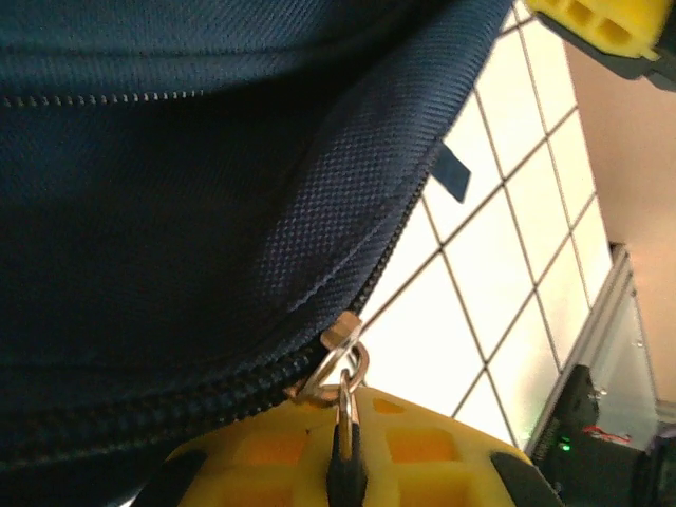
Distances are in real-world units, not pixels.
(1) how far the spot at pixel x=646, y=351 from the spot at pixel x=362, y=427
A rough figure will do. Write numbers in words.
Solution: Sixty-nine centimetres
(2) Report the point-to-point distance between the spot at pixel x=202, y=468 and the spot at pixel x=517, y=213. A rough figure will do. Write numbers in words.
Solution: Thirty-three centimetres
(3) I'd like the distance from the camera to the spot at pixel x=646, y=351. A rough figure will do. Write numbers in words.
Solution: Fifty-nine centimetres
(4) How far is the spot at pixel x=599, y=424 from where the picture was taken? A rough figure will do. Write numbers in words.
Solution: Forty-five centimetres
(5) What's the distance from my viewpoint to the spot at pixel x=609, y=190? A rough figure will do. Write numbers in words.
Solution: Fifty-one centimetres
(6) How far is it from the spot at pixel x=609, y=190 over to the spot at pixel x=350, y=222? A rough figure will do. Write numbers in words.
Solution: Fifty-four centimetres
(7) From this vantage point, how far off is the spot at pixel x=517, y=213? A rough figure will do. Write numbers in words.
Solution: Thirty-four centimetres
